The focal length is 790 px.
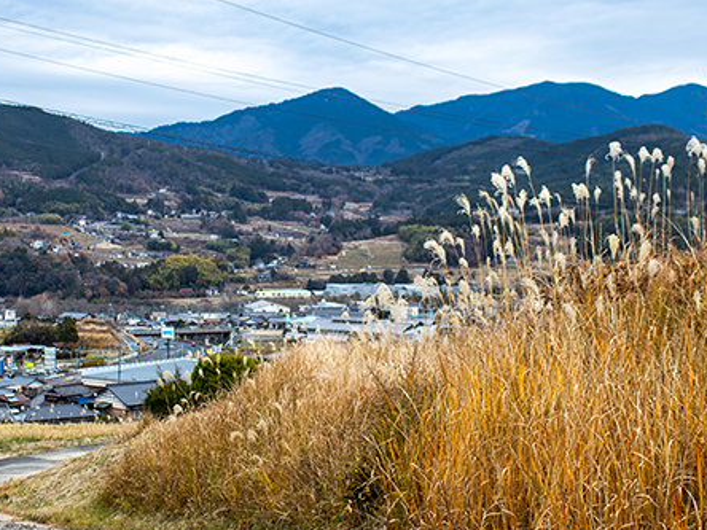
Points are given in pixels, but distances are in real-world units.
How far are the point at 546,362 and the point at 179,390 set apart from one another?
10434mm

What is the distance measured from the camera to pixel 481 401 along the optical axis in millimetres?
4835

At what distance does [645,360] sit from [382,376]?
250 cm

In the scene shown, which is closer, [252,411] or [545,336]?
[545,336]

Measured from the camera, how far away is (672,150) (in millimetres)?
49524

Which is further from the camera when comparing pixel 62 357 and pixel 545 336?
pixel 62 357

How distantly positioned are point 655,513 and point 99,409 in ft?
126

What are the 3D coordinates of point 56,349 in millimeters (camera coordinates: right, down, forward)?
(-27522, 7839, 70959)

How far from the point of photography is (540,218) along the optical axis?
287 inches

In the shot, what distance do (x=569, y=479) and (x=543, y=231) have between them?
2808 millimetres

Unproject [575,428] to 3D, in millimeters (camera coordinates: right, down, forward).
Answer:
(1131, 846, 4157)

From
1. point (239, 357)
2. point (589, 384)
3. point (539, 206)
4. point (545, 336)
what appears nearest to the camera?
point (589, 384)

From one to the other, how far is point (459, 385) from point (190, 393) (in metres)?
8.11

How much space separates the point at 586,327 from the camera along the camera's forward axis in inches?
216

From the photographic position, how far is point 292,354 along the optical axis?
32.4ft

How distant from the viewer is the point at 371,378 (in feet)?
22.2

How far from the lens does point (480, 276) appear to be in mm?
6340

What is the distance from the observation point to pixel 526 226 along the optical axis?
680 centimetres

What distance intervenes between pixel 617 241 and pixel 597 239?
1264 millimetres

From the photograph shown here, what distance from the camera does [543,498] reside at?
4.02 metres

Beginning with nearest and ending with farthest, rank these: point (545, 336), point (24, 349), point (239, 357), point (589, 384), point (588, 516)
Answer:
1. point (588, 516)
2. point (589, 384)
3. point (545, 336)
4. point (239, 357)
5. point (24, 349)

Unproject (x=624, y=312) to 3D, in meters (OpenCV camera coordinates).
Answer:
(1.85, 0.33, 5.61)

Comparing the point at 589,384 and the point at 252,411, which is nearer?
the point at 589,384
